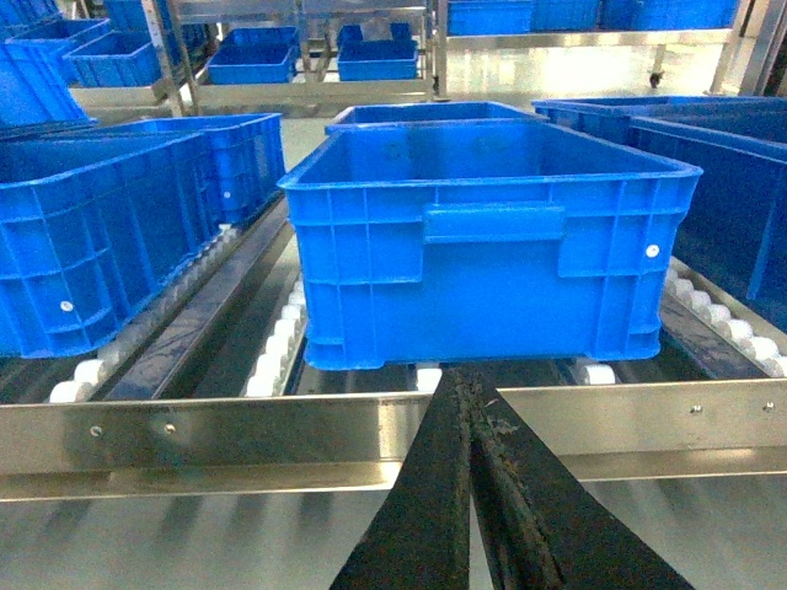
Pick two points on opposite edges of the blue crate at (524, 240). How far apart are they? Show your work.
Real size ≈ 29.0 cm
Edges: (300, 249), (674, 235)
Apparent size = √((674 − 300)² + (249 − 235)²) = 374 px
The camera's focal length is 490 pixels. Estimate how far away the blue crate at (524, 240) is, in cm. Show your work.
Distance = focal length × real size / apparent size = 490 × 29.0 / 374 = 38.0 cm
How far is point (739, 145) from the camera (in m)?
0.530
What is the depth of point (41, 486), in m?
0.376
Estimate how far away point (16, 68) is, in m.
0.949
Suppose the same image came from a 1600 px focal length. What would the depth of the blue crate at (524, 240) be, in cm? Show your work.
Distance = focal length × real size / apparent size = 1600 × 29.0 / 374 = 124.1 cm
